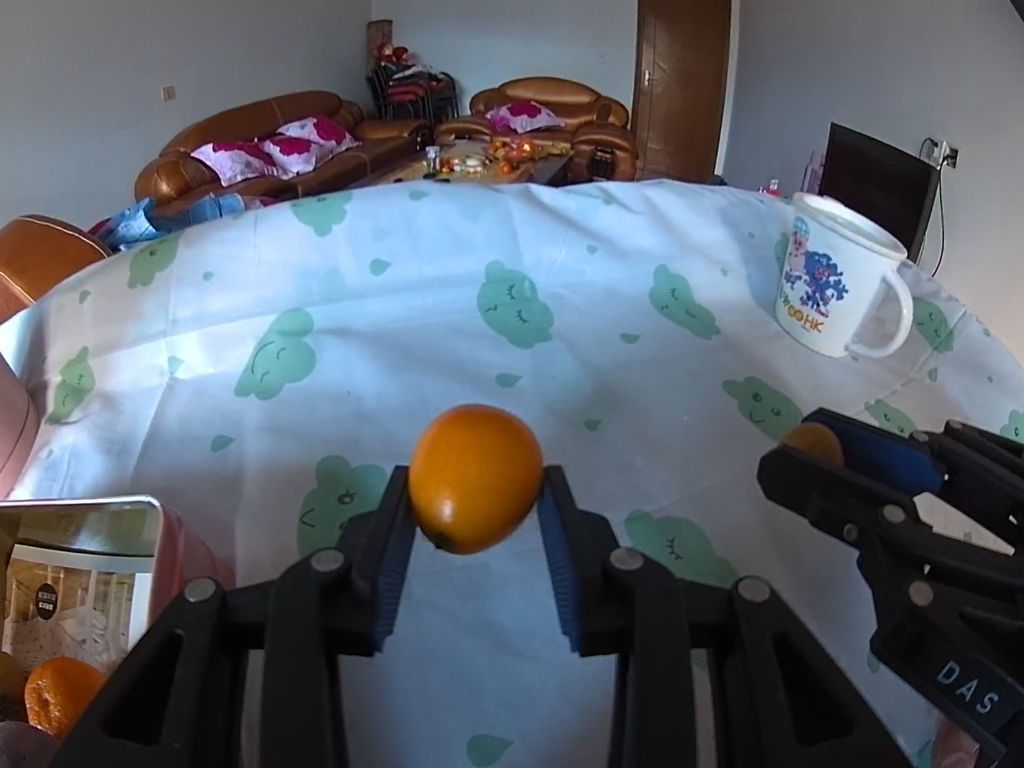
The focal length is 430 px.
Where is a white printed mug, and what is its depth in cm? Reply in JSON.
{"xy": [837, 261], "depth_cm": 20.0}
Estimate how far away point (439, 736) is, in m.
0.10
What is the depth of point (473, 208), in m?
0.28
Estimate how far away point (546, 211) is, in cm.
28.6
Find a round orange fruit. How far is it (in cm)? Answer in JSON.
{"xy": [475, 474], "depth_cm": 9.8}
